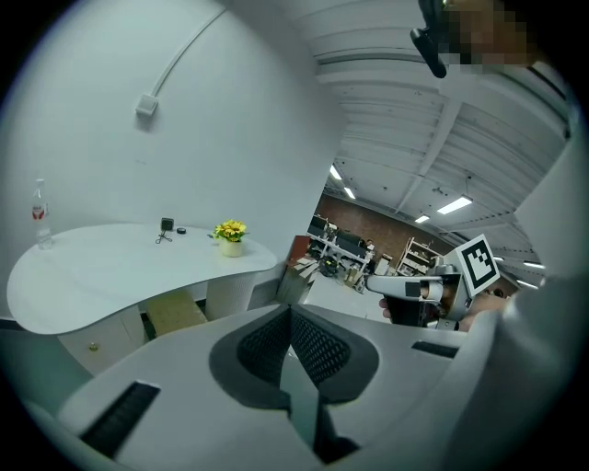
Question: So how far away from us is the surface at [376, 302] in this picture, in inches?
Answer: 113.4 inches

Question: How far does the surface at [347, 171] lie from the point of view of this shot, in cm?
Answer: 378.1 centimeters

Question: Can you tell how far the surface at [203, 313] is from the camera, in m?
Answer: 0.948 meters

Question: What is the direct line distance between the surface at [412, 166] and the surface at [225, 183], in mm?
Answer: 3045 millimeters

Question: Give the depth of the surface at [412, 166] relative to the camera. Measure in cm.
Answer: 194.8 centimeters

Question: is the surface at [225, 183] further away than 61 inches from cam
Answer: no

